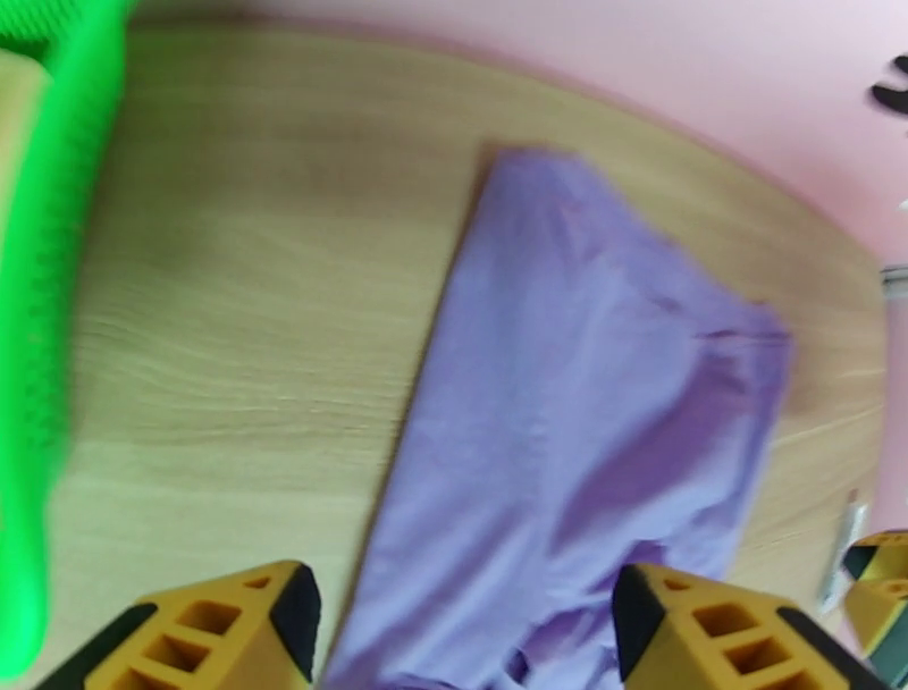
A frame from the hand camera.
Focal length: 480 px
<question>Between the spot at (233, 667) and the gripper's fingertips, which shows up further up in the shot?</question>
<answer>the gripper's fingertips</answer>
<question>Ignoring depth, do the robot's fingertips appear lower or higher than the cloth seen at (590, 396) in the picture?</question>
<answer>lower</answer>
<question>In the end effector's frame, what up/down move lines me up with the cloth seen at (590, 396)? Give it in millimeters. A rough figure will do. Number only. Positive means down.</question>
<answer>27</answer>
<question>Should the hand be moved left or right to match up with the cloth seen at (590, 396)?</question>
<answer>right</answer>
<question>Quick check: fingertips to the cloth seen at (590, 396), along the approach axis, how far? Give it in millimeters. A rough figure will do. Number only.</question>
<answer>116</answer>
